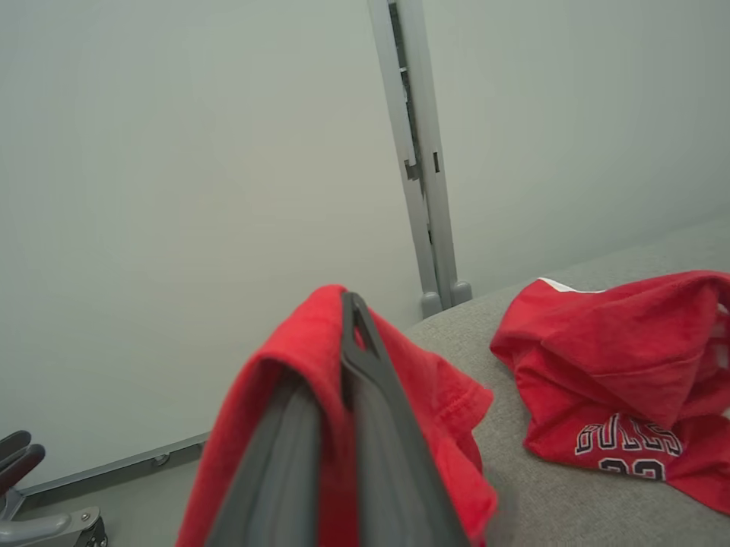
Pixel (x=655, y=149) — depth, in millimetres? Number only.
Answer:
776
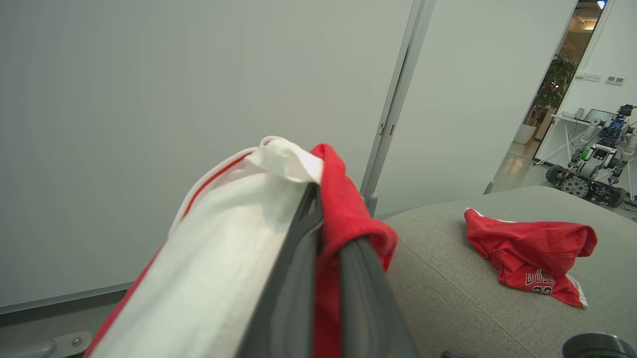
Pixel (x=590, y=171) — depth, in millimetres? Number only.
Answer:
2152
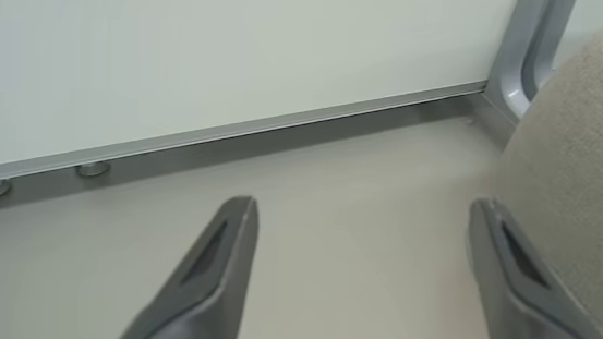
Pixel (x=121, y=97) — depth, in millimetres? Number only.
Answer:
565
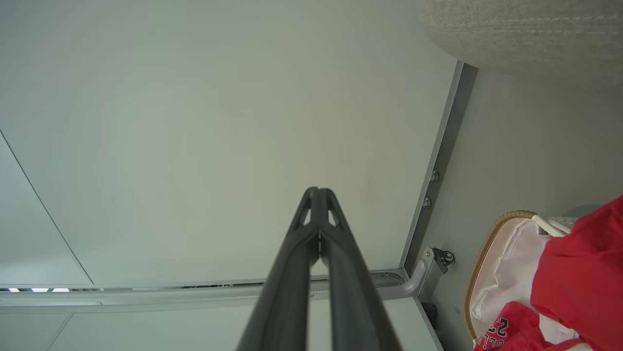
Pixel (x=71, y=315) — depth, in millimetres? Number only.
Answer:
736
